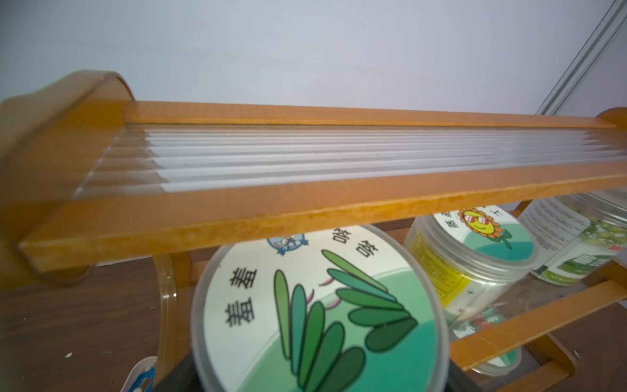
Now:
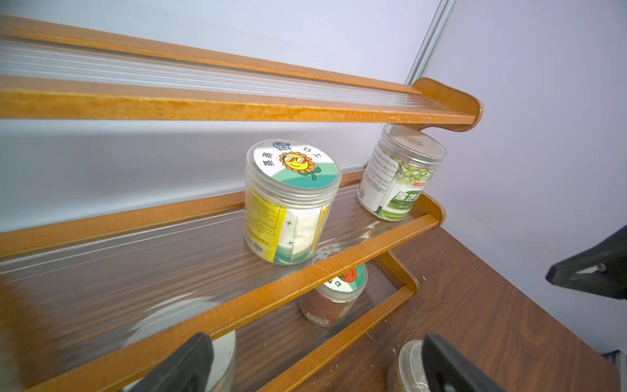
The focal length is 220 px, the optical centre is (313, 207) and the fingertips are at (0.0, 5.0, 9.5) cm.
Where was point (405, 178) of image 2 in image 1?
[598, 239]
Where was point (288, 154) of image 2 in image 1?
[465, 211]
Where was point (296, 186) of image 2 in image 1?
[492, 256]
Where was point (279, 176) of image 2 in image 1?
[470, 242]
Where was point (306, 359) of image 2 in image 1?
out of view
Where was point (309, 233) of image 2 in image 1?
[484, 304]
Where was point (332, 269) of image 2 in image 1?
[500, 344]
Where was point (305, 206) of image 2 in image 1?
[497, 280]
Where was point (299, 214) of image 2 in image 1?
[487, 286]
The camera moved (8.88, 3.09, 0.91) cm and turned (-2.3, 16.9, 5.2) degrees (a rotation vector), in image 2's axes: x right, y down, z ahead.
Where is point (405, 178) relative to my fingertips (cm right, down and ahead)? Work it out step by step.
Match in image 1: (598, 239)
Lens distortion: small
Corrected for the turn = (598, 239) rotated by (2.3, -16.9, -5.2) degrees = (470, 206)
Shift in x = 470 - 405 = 65 px
Pixels from centre = 470 - 313 = 157 px
Depth = (focal length * move right - pixels from centre * move ahead) / shift = (220 * 8.88 - 157 * 0.91) / 65 = (1953.6 - 142.87) / 65 = 1810.73 / 65 = 27.9 cm
Right of the camera ~ 11.6 cm
Down from the camera ~ -3.4 cm
From the fingertips = (right, down, depth) - fingertips = (11.6, -3.4, 27.9) - (0.0, 5.0, 9.5) = (11.6, -8.4, 18.4) cm
If I closed now, would that point be between the fingertips? no
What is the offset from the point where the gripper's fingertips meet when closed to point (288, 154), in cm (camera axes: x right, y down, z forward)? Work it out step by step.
Match in image 1: (465, 211)
Lens distortion: small
Corrected for the turn = (465, 211) rotated by (2.3, -16.9, -5.2) degrees = (383, 193)
Shift in x = 383 - 288 = 95 px
Pixels from centre = 383 - 313 = 70 px
Depth = (focal length * move right - pixels from centre * move ahead) / shift = (220 * 8.88 - 70 * 0.91) / 95 = (1953.6 - 63.7) / 95 = 1889.9 / 95 = 19.9 cm
Right of the camera ~ -2.2 cm
Down from the camera ~ -4.5 cm
From the fingertips = (right, down, depth) - fingertips = (-2.2, -4.5, 19.9) - (0.0, 5.0, 9.5) = (-2.2, -9.5, 10.4) cm
If I closed now, would that point be between the fingertips? no
